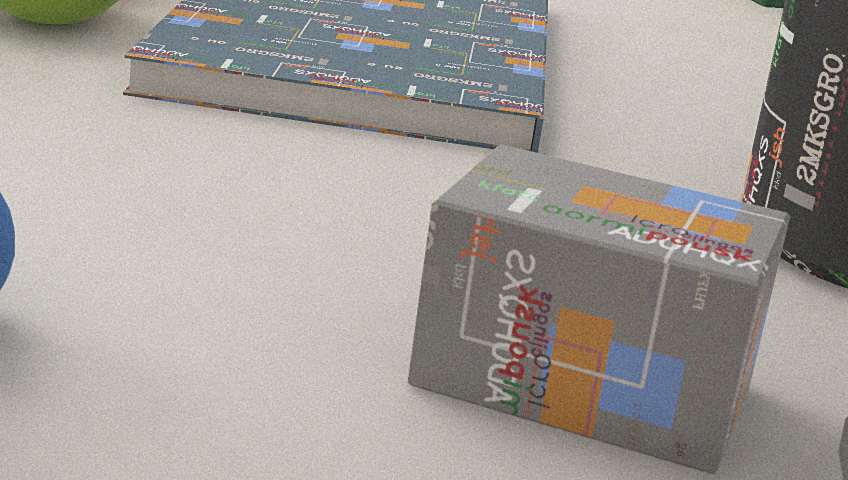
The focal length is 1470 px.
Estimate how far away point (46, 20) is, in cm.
53.3
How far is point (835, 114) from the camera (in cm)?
39.1
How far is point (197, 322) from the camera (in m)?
0.34
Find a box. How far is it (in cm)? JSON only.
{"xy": [596, 303], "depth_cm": 30.1}
